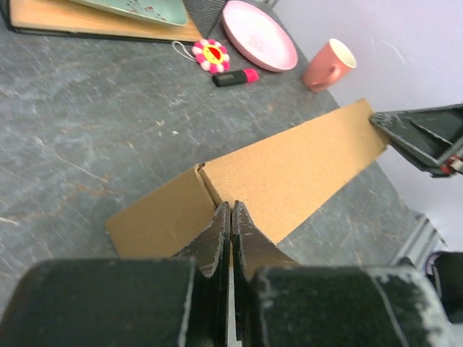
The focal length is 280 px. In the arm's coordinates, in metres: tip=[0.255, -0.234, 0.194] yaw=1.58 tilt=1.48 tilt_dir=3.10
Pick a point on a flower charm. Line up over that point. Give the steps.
Flower charm: pixel (211, 56)
Spot straight below the gripper: (137, 281)
Error right in the image: about 0.052 m
Error up in the image: about 0.384 m
Image right, in the arm's axes = (cos(yaw), sin(yaw)) = (cos(1.58), sin(1.58)) = (-0.009, 1.000)
Image up, in the arm's axes = (-sin(yaw), cos(yaw)) = (-1.000, -0.009)
Move = error right * image right + error up * image up = 0.052 * (-0.009, 1.000) + 0.384 * (-1.000, -0.009) = (-0.384, 0.049) m
New position = tip + move = (0.255, -0.234) + (-0.384, 0.049) = (-0.129, -0.185) m
Distance to move = sqrt((-0.384)^2 + 0.049^2) = 0.387 m
Lined up already (within 0.02 m)? 0.387 >= 0.02, so no
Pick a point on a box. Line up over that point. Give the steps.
Box: pixel (285, 175)
Spot straight below the gripper: (137, 281)
Error right in the image: about 0.043 m
Error up in the image: about 0.038 m
Image right, in the arm's axes = (cos(yaw), sin(yaw)) = (cos(1.58), sin(1.58)) = (-0.009, 1.000)
Image up, in the arm's axes = (-sin(yaw), cos(yaw)) = (-1.000, -0.009)
Move = error right * image right + error up * image up = 0.043 * (-0.009, 1.000) + 0.038 * (-1.000, -0.009) = (-0.038, 0.043) m
New position = tip + move = (0.255, -0.234) + (-0.038, 0.043) = (0.217, -0.191) m
Distance to move = sqrt((-0.038)^2 + 0.043^2) = 0.057 m
Lined up already (within 0.02 m)? 0.057 >= 0.02, so no
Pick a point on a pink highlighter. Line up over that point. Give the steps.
Pink highlighter: pixel (243, 76)
Spot straight below the gripper: (137, 281)
Error right in the image: about 0.119 m
Error up in the image: about 0.376 m
Image right, in the arm's axes = (cos(yaw), sin(yaw)) = (cos(1.58), sin(1.58)) = (-0.009, 1.000)
Image up, in the arm's axes = (-sin(yaw), cos(yaw)) = (-1.000, -0.009)
Move = error right * image right + error up * image up = 0.119 * (-0.009, 1.000) + 0.376 * (-1.000, -0.009) = (-0.377, 0.116) m
New position = tip + move = (0.255, -0.234) + (-0.377, 0.116) = (-0.122, -0.118) m
Distance to move = sqrt((-0.377)^2 + 0.116^2) = 0.394 m
Lined up already (within 0.02 m)? 0.394 >= 0.02, so no
